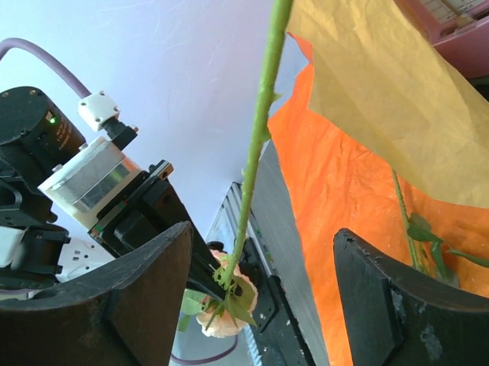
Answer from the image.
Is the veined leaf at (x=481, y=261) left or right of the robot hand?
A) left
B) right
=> B
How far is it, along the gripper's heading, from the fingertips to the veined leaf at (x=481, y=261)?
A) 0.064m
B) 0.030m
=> A
